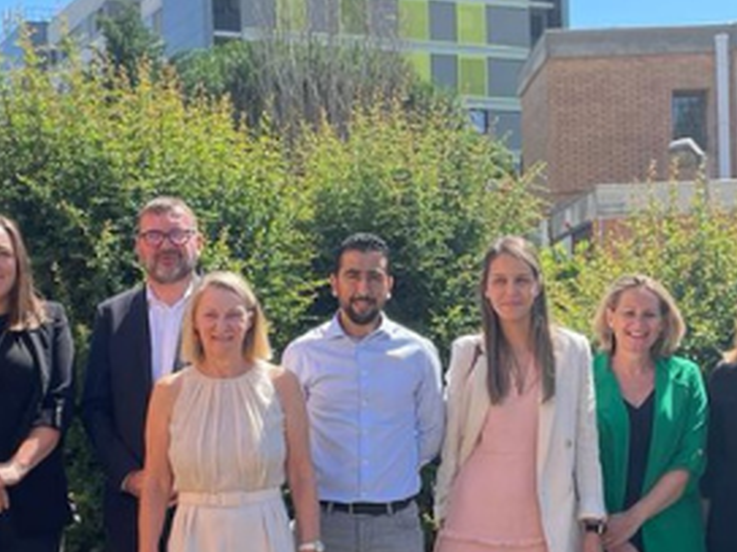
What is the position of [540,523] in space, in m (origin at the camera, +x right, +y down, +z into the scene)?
(0.60, 0.86, 4.71)

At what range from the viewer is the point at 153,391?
15.6 feet

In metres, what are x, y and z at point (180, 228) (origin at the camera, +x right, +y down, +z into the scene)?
(-0.70, -0.18, 5.10)

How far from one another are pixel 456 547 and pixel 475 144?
673 centimetres

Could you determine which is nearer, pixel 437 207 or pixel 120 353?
pixel 120 353

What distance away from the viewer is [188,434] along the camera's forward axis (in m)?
4.45

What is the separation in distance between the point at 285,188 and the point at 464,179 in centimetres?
165

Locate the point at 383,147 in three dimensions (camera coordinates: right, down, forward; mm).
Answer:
(113, -978, 10522)

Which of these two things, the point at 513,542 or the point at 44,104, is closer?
the point at 513,542

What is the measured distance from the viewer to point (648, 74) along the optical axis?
31718 millimetres

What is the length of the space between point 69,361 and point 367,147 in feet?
18.4

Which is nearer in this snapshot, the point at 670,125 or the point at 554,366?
the point at 554,366

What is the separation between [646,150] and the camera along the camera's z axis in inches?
1239

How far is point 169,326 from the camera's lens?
5.09 m

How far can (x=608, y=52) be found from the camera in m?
31.6

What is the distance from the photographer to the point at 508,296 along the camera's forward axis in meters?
4.80

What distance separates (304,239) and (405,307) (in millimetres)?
1064

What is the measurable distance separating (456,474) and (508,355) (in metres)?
0.47

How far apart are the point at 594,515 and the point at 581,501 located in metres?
0.07

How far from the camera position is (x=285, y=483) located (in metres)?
4.70

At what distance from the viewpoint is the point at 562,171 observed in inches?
1258

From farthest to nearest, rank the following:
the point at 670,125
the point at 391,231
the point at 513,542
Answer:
the point at 670,125 → the point at 391,231 → the point at 513,542

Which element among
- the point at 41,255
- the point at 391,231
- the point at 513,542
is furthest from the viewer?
the point at 391,231
